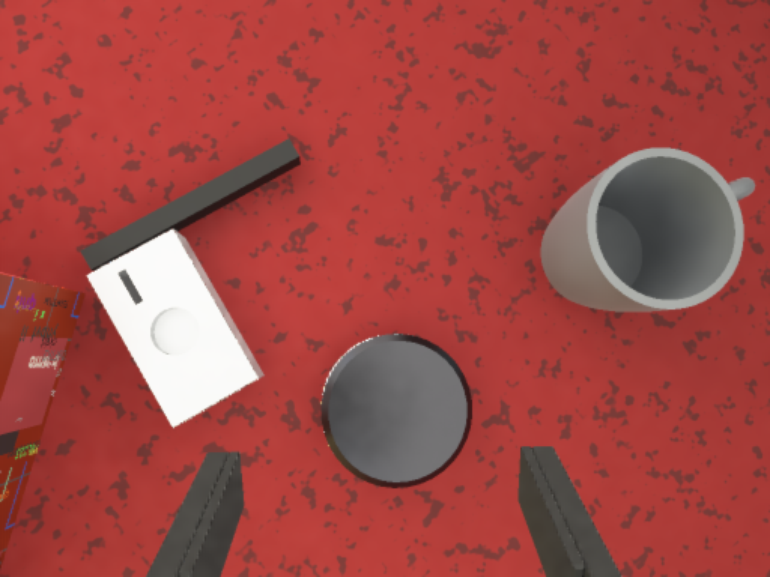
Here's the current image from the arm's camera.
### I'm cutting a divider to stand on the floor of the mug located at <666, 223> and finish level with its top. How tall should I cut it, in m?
0.083

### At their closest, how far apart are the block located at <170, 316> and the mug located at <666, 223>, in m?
0.179

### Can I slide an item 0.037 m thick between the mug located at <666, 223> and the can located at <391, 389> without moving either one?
yes

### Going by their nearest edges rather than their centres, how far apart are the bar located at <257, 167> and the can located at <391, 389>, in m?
0.114

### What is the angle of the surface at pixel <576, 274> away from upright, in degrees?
2

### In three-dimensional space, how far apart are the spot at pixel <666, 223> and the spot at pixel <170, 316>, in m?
0.292

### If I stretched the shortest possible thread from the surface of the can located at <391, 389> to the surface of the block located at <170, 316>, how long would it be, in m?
0.036

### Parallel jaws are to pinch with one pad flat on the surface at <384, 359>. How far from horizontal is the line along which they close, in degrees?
90

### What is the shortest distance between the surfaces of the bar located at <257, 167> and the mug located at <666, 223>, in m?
0.155

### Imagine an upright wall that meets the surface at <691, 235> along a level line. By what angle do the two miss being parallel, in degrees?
3

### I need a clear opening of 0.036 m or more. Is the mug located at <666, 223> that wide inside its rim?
yes

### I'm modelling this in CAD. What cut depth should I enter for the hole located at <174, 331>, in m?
0.009

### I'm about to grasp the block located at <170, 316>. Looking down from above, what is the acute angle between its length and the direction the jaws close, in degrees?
60

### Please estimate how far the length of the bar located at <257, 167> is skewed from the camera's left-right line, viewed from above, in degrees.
31

